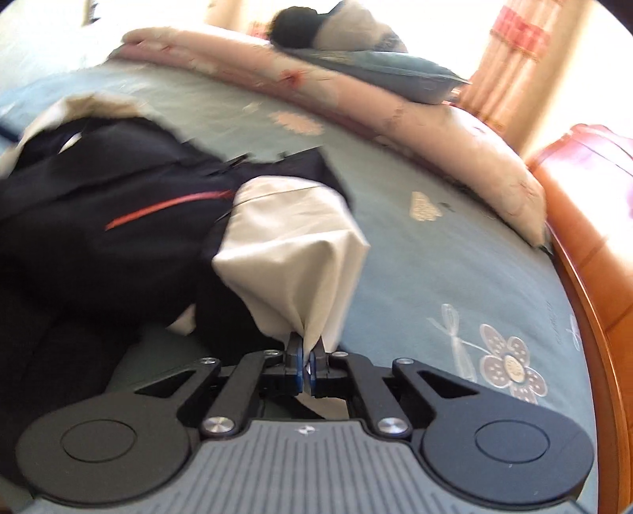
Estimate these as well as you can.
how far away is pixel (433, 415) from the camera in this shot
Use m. 0.063 meters
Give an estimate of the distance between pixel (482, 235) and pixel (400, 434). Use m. 0.668 meters
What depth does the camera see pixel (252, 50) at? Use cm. 76.4 centimeters
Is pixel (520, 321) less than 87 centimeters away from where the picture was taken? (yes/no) yes
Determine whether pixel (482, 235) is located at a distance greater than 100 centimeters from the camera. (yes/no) no
